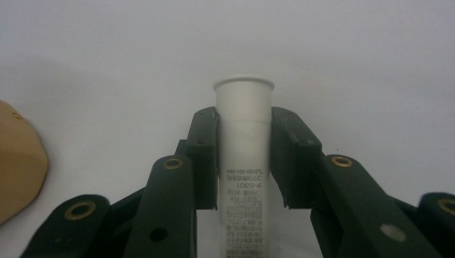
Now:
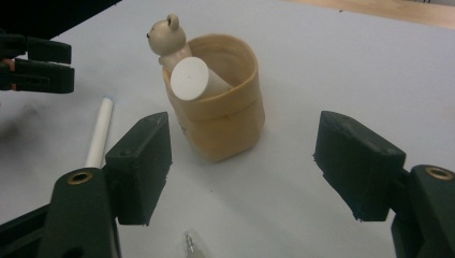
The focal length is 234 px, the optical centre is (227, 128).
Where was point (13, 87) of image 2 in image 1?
moved
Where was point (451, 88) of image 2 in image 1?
[310, 44]
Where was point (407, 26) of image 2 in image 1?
out of view
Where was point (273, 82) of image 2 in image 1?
[80, 74]
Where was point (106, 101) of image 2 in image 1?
out of view
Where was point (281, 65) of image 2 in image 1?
[97, 41]
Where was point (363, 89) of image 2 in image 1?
[203, 64]
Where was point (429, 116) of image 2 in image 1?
[283, 93]
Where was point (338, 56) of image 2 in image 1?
[176, 14]
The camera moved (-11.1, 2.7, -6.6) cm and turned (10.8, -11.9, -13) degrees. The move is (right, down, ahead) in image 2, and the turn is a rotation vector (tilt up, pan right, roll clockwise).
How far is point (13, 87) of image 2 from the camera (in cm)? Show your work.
In image 1: it moved, so can't triangulate
Estimated depth: about 20.1 cm
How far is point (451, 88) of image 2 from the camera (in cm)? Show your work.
In image 1: (310, 44)
Lens distortion: small
Corrected for the turn = (310, 44) rotated by (-10.8, 11.9, 13) degrees = (378, 112)
Shift in x = 378 - 451 = -73 px
Pixels from centre = 378 - 227 = 151 px
Depth = (focal length * move right - pixels from centre * move ahead) / shift = (234 * (-11.1) - 151 * (-6.6)) / (-73) = (-2597.4 - (-996.6)) / (-73) = -1600.8 / (-73) = 21.9 cm
